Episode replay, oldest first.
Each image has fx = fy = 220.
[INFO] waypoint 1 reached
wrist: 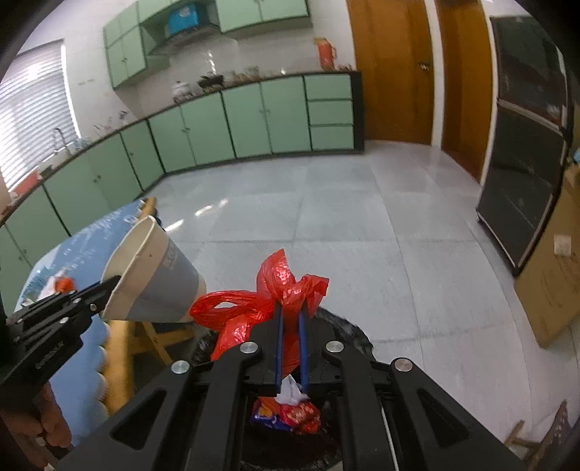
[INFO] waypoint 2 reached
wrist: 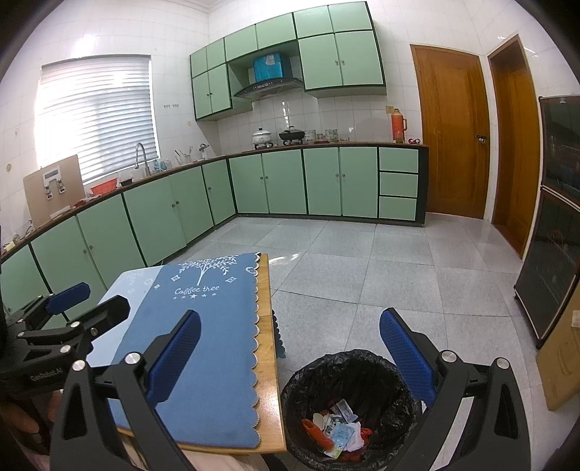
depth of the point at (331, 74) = 158.6 cm.
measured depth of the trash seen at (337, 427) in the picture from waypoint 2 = 49.0 cm.
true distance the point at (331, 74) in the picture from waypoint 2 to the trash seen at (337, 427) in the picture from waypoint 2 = 242.2 cm.
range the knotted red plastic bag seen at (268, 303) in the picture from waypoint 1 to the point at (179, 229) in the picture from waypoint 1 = 134.9 cm.
